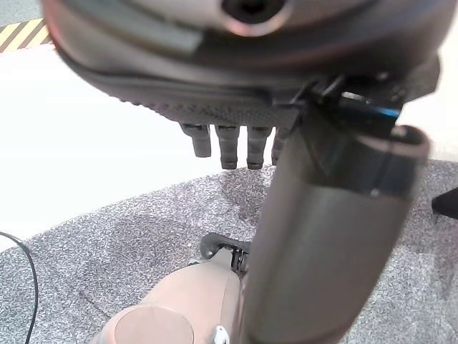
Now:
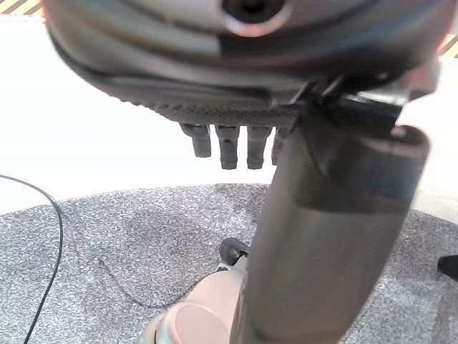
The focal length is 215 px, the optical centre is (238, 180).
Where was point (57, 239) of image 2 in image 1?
[32, 279]
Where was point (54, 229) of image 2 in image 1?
[26, 270]
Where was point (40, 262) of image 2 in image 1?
[21, 307]
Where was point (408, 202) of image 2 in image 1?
on the gripper
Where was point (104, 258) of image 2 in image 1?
[83, 287]
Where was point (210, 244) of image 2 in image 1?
[189, 245]
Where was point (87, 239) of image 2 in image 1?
[61, 272]
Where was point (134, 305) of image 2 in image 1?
hidden
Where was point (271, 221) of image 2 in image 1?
on the gripper
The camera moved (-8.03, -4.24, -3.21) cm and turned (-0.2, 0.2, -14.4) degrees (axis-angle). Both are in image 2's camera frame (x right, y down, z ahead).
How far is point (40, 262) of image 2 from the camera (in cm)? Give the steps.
Same point in image 1: (21, 307)
Lens distortion: too large to triangulate
Depth by eye ≈ 51.1 cm
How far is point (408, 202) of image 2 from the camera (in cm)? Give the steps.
Same point in image 1: it moves with the camera, so can't triangulate
Depth by eye ≈ 6.2 cm
